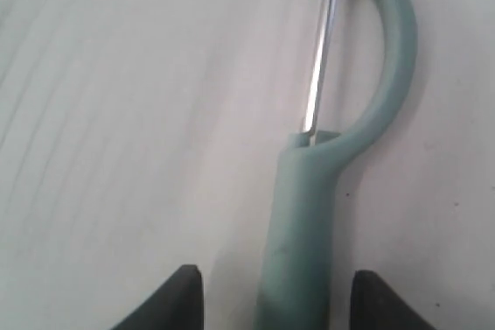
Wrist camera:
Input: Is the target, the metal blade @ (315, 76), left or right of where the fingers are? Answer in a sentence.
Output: To line up with the metal blade @ (315, 76), the gripper must shift right.
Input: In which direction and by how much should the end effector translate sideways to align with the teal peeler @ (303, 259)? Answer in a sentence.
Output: Laterally, the teal peeler @ (303, 259) lies away from the gripper tips by 7 mm to the right.
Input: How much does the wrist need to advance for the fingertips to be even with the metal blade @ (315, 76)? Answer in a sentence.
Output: Looking down the gripper's axis, the fingertips are behind the metal blade @ (315, 76) by 31 mm.
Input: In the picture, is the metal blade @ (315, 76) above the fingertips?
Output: Yes.
